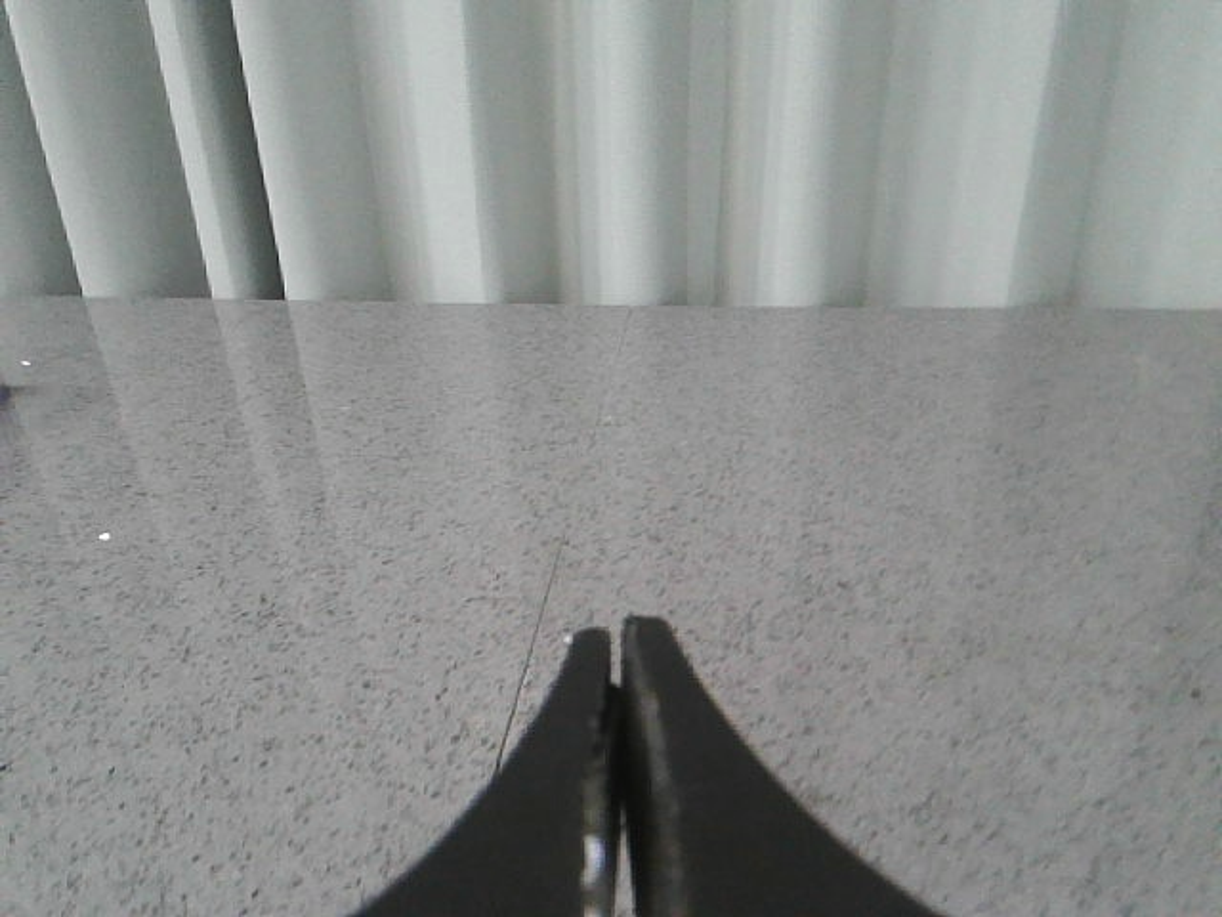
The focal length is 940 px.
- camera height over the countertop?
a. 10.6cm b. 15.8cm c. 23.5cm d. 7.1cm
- c
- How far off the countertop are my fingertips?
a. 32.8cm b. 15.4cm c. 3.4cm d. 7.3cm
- b
